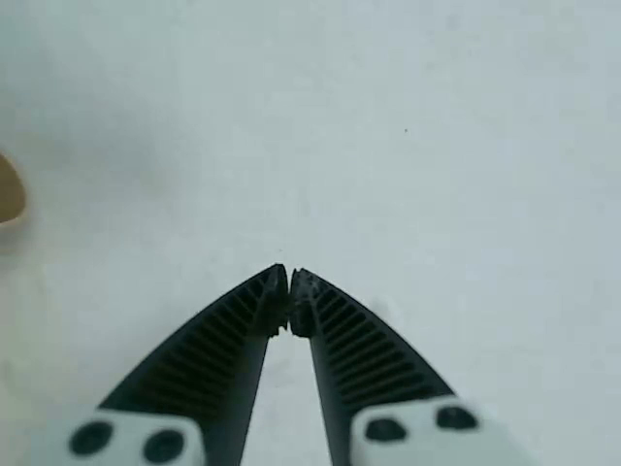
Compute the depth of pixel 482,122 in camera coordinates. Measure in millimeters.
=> 210
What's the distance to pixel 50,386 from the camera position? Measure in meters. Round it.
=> 0.19
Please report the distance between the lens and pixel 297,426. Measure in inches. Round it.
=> 9
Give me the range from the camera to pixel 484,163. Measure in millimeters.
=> 214
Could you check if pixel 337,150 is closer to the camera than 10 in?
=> yes
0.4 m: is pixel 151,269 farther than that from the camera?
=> no
